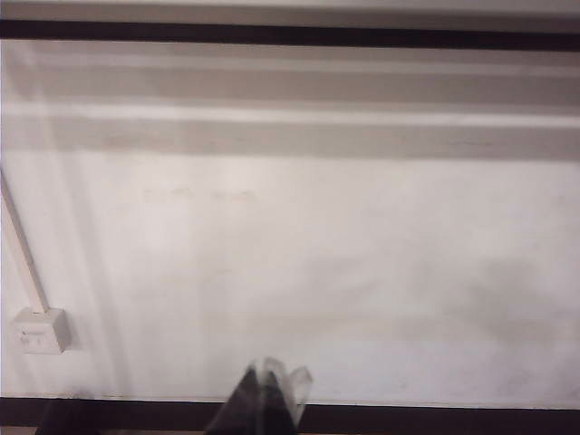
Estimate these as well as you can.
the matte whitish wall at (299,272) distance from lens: 446 mm
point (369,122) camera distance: 367 mm
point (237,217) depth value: 416 mm
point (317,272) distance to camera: 446 mm
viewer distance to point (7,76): 355 mm
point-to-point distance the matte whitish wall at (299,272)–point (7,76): 324 mm
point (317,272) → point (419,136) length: 175 mm
